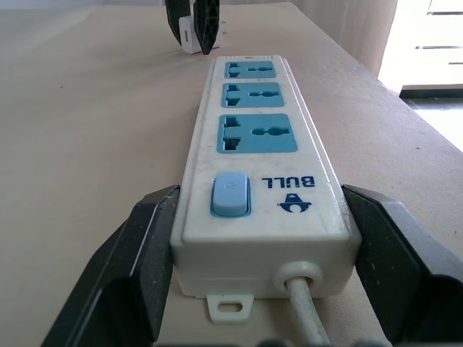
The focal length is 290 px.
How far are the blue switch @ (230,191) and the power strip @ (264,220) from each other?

0.014 metres

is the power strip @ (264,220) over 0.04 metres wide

Yes

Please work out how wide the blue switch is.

0.011 metres

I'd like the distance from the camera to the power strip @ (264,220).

0.085 metres

